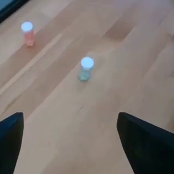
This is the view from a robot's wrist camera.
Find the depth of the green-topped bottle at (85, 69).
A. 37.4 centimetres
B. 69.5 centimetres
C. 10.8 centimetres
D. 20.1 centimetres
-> A
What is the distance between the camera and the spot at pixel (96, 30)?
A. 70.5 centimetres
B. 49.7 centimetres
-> B
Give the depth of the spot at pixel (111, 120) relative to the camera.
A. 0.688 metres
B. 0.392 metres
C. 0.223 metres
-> B
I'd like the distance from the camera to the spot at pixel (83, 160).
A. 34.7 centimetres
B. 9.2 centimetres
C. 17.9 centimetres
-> A
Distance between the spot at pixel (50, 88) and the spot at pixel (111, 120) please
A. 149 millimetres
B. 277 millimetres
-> A
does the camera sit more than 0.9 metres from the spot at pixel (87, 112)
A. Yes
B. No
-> B
